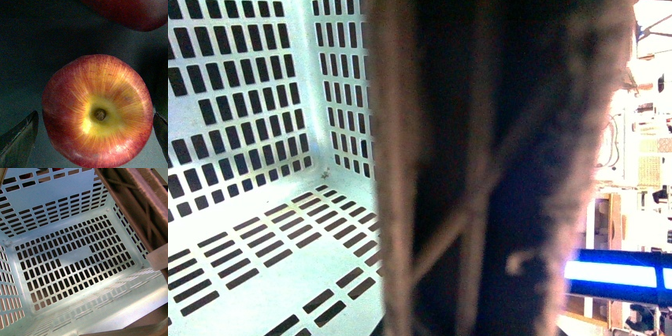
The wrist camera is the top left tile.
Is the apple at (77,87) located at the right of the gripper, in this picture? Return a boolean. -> false
